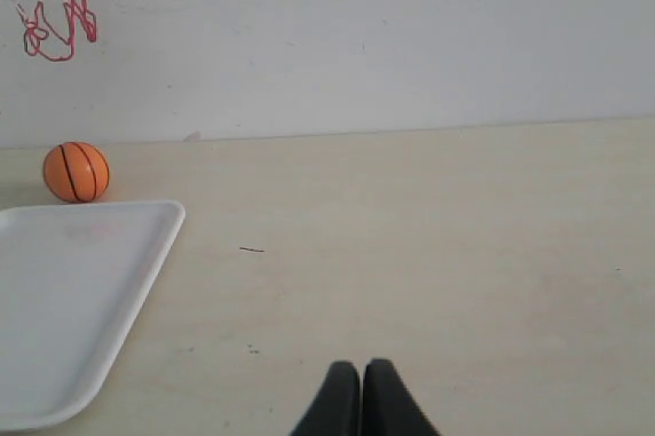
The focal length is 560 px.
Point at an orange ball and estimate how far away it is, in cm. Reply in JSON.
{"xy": [77, 174], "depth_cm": 54.5}
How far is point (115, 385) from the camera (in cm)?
36.9
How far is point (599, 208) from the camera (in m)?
0.511
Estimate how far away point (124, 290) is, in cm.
44.7
